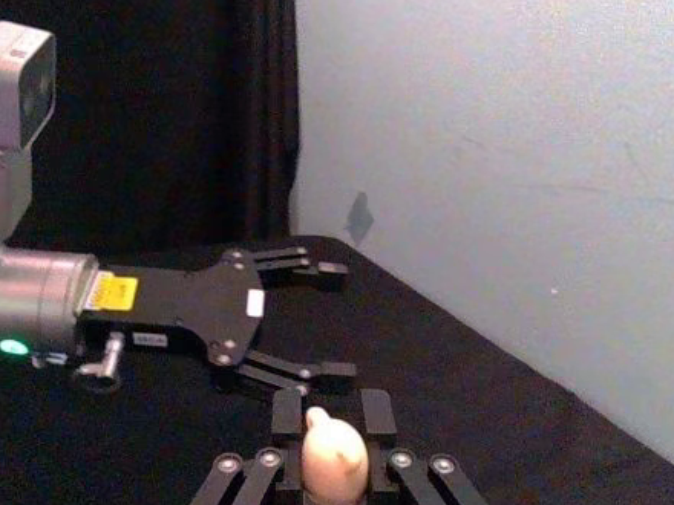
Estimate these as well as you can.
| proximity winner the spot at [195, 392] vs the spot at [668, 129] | The spot at [668, 129] |
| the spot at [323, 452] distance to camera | 5 inches |
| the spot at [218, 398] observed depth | 19 inches |
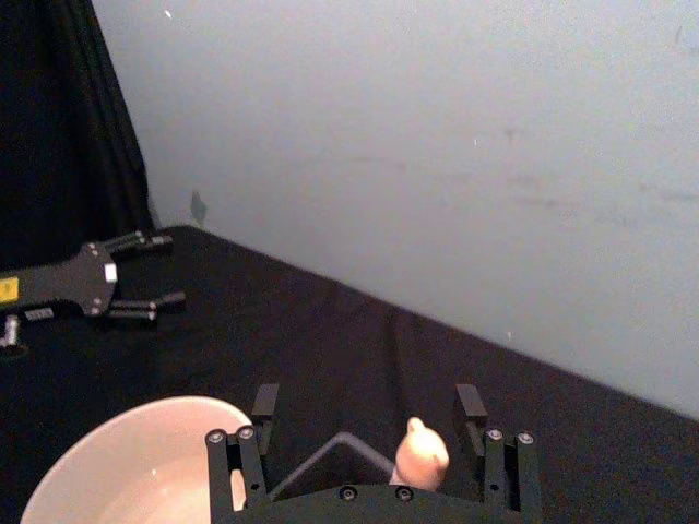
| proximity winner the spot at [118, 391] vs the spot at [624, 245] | The spot at [624, 245] |
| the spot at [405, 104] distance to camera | 17 inches |
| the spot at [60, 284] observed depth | 14 inches |
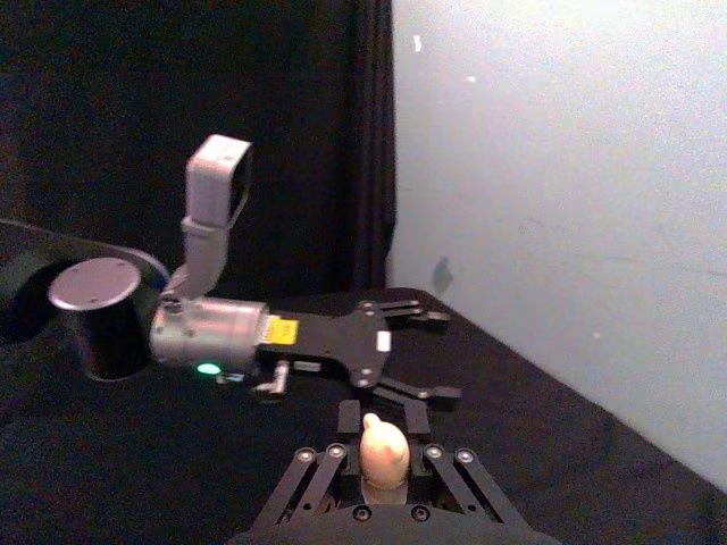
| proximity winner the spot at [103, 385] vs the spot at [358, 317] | The spot at [358, 317] |
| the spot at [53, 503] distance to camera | 14 inches |
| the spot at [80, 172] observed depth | 31 inches |
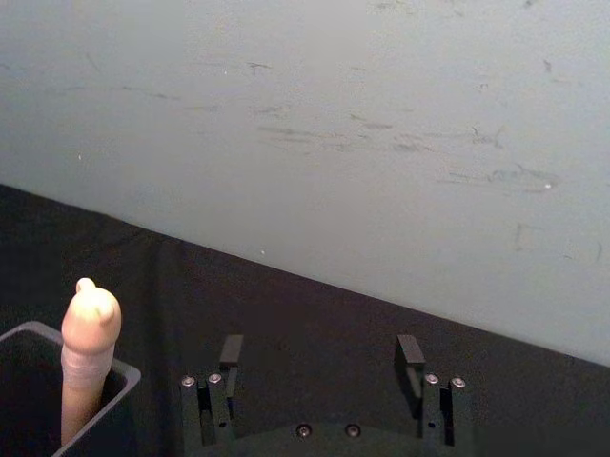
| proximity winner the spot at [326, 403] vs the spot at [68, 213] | The spot at [326, 403] |
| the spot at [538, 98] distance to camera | 11 inches |
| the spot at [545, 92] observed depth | 11 inches |
